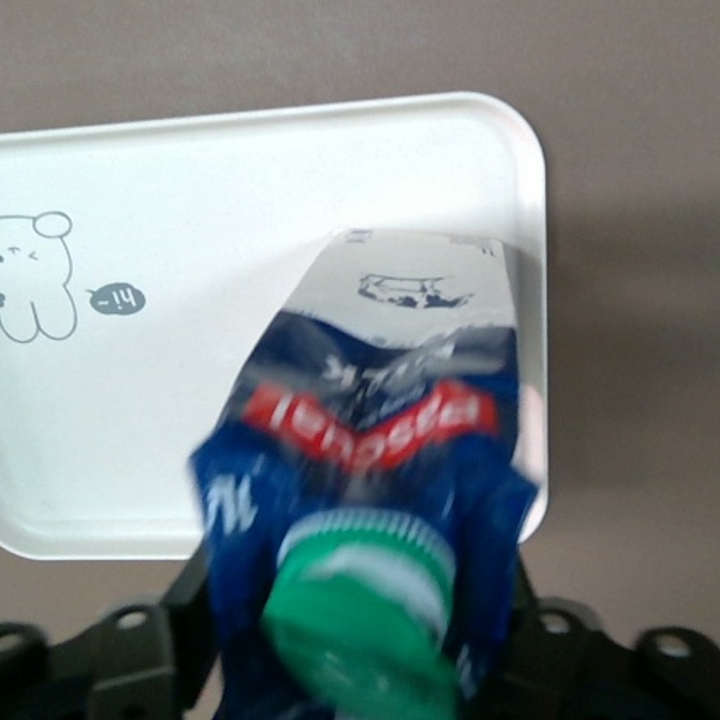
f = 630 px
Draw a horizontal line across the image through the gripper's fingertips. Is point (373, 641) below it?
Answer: Yes.
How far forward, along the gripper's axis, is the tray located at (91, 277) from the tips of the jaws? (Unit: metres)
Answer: 0.143 metres forward.
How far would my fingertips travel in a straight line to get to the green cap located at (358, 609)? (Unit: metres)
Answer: Approximately 0.078 metres.
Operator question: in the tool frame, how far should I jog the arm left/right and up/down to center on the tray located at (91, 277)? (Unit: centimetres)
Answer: Shift 13.8 centimetres to the left and 7.2 centimetres up.
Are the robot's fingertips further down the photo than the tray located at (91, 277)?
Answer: Yes.
